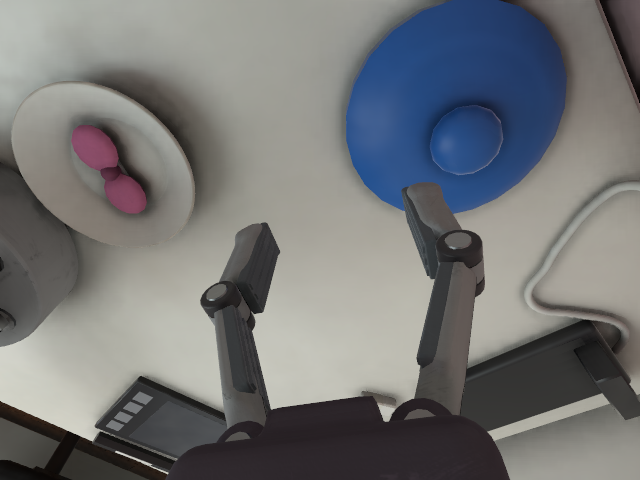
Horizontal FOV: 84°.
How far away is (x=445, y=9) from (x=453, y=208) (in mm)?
109

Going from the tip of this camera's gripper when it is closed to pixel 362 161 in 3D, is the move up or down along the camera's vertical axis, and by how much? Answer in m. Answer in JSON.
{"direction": "up", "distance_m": 0.047}

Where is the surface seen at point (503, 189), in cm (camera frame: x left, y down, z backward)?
(-11.3, -3.1, -22.0)

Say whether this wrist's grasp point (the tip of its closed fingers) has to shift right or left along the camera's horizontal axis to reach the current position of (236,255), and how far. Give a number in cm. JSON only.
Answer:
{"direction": "left", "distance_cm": 3.6}

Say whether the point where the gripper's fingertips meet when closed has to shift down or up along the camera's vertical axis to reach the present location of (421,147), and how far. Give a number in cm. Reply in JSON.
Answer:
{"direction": "up", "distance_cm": 5.1}

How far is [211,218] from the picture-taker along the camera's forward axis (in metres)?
0.263

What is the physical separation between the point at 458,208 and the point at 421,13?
113mm

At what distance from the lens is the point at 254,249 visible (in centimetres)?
12.6

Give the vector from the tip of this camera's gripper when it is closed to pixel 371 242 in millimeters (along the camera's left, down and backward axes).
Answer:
(-33, 2, -140)

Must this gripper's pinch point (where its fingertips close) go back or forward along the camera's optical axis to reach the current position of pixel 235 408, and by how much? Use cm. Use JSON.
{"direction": "back", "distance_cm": 5.1}

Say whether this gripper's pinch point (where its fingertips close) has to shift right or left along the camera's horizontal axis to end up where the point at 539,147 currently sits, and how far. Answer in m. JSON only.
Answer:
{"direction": "right", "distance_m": 0.118}

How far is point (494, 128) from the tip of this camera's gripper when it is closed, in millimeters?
102

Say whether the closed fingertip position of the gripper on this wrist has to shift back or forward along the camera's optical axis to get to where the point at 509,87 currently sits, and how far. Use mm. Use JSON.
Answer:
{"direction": "forward", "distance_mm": 49}

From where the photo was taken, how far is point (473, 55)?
0.172m

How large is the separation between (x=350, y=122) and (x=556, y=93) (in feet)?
0.356

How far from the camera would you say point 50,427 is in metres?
1.878

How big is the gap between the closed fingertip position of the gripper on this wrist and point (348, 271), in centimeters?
16.0

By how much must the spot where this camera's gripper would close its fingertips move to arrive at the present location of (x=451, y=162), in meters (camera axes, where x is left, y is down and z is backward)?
(-0.060, -0.039, -0.050)

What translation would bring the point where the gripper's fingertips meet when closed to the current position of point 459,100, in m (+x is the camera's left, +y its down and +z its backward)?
(-0.065, -0.071, -0.052)

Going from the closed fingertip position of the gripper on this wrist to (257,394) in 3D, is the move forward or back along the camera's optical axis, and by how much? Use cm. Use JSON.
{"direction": "back", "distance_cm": 4.6}
